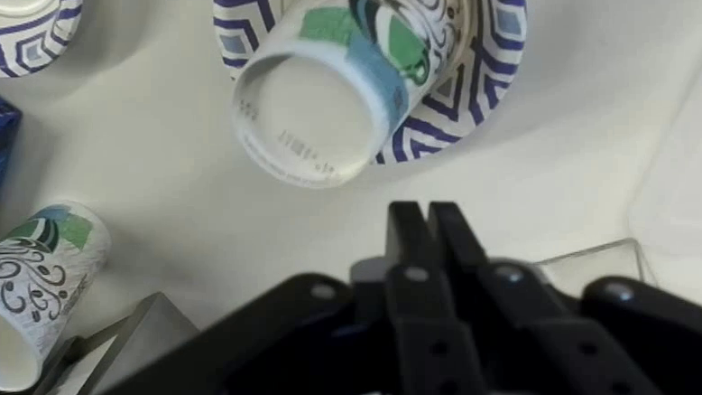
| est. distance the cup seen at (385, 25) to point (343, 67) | 3.0cm. |
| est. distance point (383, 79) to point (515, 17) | 8.6cm. |
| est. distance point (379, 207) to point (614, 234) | 13.5cm. |
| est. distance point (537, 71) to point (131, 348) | 32.8cm. |
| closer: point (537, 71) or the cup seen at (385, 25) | The cup seen at (385, 25). |
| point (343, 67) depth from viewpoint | 23.2cm. |
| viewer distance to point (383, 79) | 24.4cm. |
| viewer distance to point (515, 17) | 29.4cm. |
